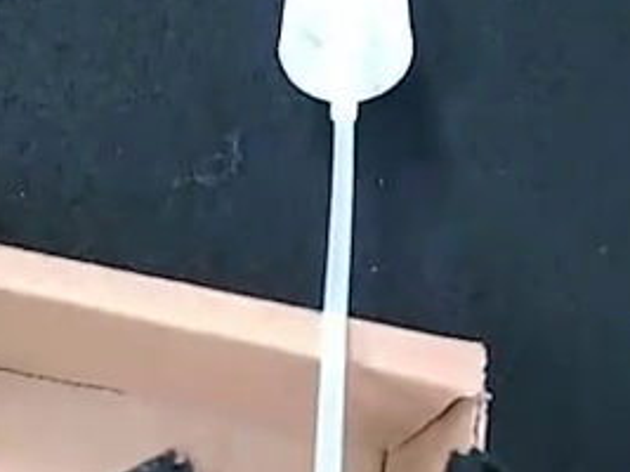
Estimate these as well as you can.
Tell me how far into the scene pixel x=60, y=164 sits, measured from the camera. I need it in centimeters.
20.5 cm
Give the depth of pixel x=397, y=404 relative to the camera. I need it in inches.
6.5 in
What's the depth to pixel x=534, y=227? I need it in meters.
0.211 m
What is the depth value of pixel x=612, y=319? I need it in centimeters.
20.7 cm
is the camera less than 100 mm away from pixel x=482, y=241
no
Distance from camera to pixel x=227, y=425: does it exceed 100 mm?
yes
